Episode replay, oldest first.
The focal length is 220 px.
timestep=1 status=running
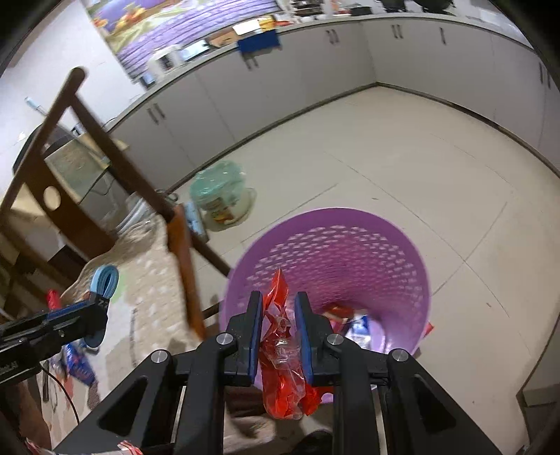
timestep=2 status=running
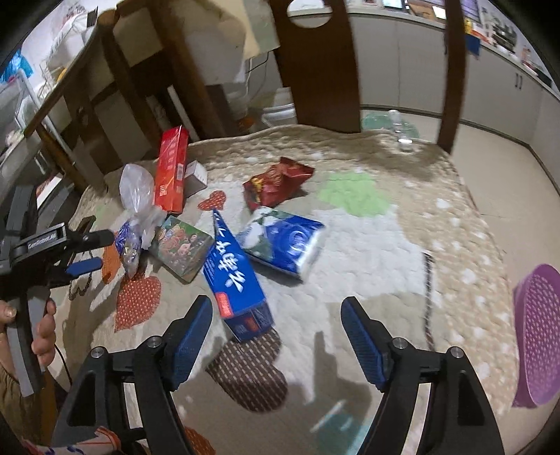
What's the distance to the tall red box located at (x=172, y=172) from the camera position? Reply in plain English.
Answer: Roughly 26.8 cm.
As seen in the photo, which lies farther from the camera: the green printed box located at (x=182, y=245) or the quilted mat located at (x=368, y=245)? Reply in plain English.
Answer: I think the green printed box.
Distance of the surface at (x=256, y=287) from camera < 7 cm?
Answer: No
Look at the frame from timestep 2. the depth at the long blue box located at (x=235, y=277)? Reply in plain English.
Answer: 15.7 cm.
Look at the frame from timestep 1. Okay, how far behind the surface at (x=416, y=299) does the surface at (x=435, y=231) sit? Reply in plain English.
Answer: 40.7 cm farther.
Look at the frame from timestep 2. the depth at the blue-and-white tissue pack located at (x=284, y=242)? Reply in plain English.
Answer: It's roughly 18.8 cm from the lens.
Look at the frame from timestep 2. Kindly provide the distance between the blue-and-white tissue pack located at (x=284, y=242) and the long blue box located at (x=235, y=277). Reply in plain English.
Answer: Around 5.5 cm, point to point.
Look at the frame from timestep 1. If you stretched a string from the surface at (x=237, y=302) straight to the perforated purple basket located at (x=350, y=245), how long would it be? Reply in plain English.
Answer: That's roughly 16.6 cm.
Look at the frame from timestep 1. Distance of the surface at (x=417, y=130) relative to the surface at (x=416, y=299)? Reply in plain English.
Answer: Estimated: 124.2 cm.
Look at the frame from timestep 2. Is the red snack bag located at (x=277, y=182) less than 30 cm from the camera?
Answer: Yes
